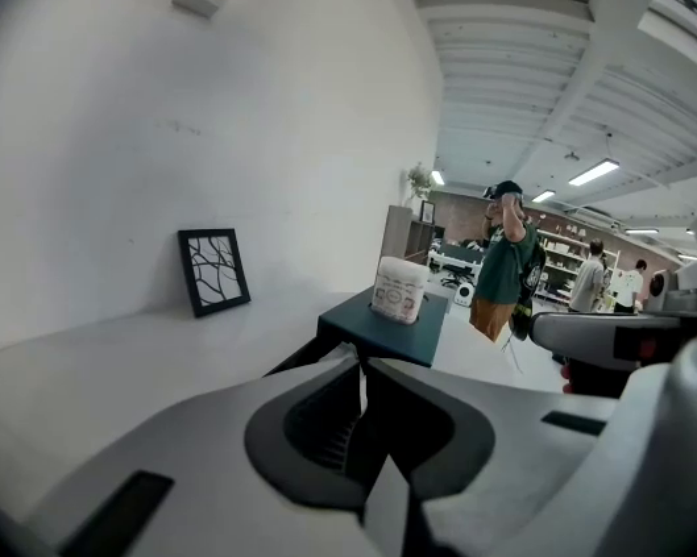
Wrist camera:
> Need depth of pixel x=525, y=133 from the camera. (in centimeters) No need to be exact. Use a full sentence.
Pixel x=525, y=133 has a depth from the camera of 177 cm.
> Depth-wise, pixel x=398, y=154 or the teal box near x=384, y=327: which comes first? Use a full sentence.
Of pixel x=398, y=154 and the teal box near x=384, y=327, the camera is closer to the teal box near x=384, y=327.
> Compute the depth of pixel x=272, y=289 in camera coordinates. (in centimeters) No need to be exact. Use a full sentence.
The estimated depth of pixel x=272, y=289 from the camera is 52 cm.
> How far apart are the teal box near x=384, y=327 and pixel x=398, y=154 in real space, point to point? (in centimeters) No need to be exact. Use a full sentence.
The vector from the teal box near x=384, y=327 to pixel x=398, y=154 has a length of 100 cm.
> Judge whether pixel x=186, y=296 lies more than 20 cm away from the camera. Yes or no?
Yes.
